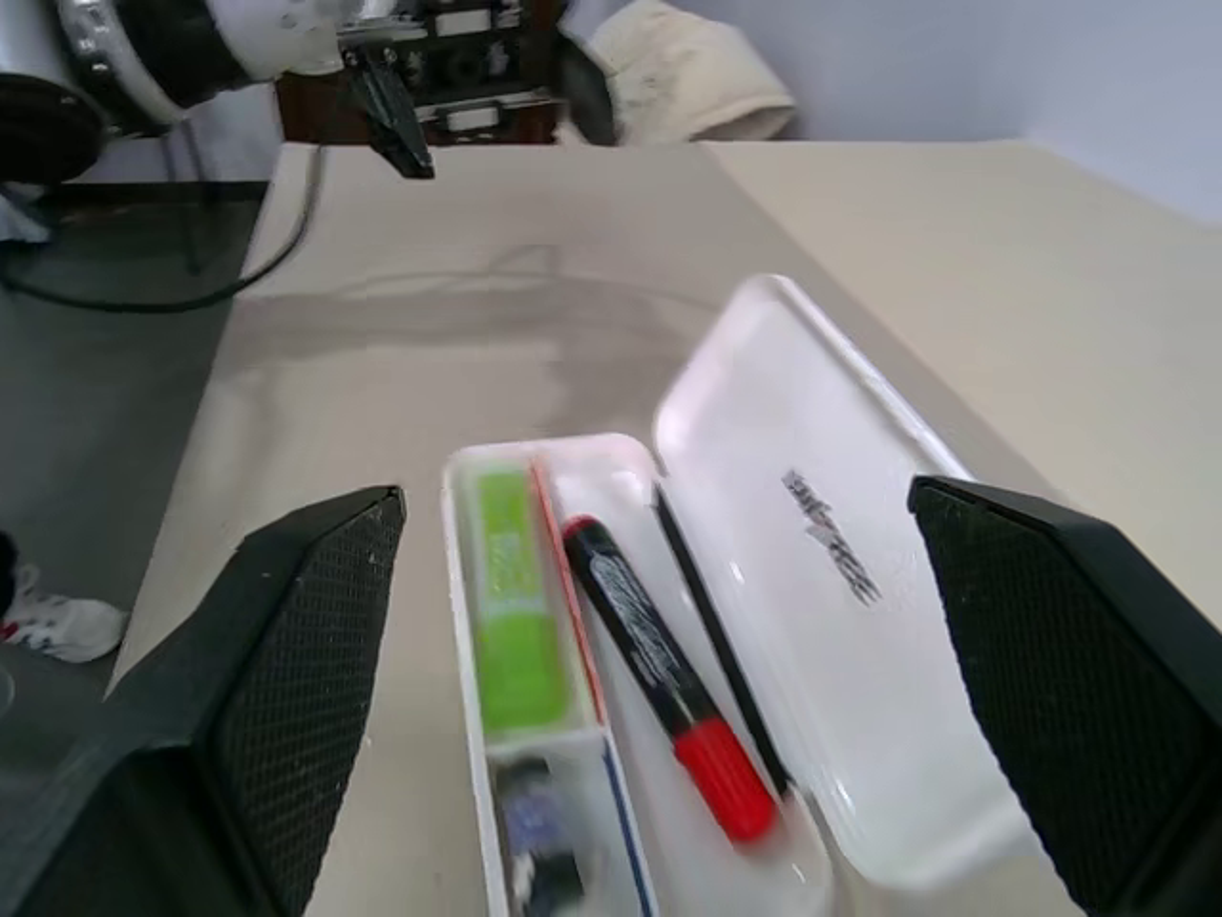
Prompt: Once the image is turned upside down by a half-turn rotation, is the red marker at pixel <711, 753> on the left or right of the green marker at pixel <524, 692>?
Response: left

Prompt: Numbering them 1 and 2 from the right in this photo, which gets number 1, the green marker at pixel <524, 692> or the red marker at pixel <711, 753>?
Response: the red marker

